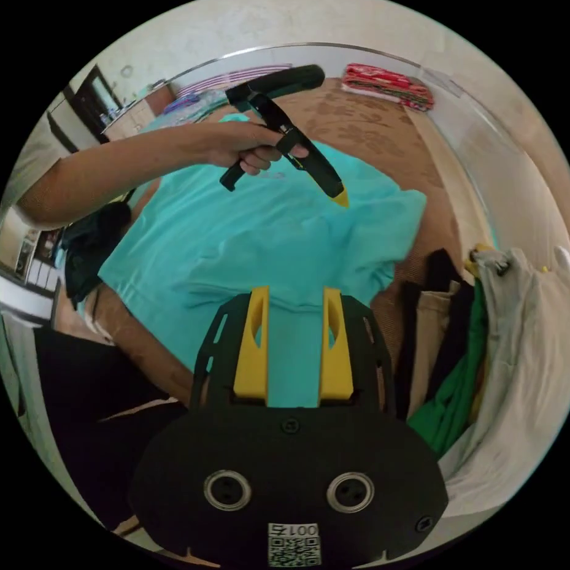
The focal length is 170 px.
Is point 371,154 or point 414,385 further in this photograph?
point 371,154

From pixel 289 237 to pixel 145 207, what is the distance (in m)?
0.41

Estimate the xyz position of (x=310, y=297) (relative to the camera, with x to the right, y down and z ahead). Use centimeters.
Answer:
(3.7, 1.9, 24.7)

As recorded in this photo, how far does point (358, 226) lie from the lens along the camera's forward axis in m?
0.26

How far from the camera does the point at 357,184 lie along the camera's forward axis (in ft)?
0.97

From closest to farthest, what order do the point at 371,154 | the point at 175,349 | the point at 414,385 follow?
1. the point at 414,385
2. the point at 175,349
3. the point at 371,154

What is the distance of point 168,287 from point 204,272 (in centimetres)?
9.7

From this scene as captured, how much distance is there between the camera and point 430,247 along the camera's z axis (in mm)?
249

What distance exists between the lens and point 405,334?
0.21 m

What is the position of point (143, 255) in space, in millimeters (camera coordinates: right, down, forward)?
(-312, -68, 306)

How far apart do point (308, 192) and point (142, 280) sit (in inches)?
14.98

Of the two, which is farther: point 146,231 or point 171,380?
point 146,231

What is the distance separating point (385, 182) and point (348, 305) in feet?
1.12

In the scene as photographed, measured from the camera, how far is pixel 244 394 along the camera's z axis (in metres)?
0.06

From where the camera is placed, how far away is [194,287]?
9.89 inches

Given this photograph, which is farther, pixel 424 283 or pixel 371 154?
pixel 371 154

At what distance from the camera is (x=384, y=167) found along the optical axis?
323 millimetres

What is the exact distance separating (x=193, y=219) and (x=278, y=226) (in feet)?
0.60

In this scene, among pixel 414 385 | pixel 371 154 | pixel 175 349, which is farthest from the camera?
pixel 371 154

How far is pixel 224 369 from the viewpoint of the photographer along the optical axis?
65mm

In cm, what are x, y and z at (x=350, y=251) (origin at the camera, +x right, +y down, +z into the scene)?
(10.0, -5.1, 25.0)

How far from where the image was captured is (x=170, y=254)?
299 mm

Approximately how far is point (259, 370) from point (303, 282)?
0.650ft
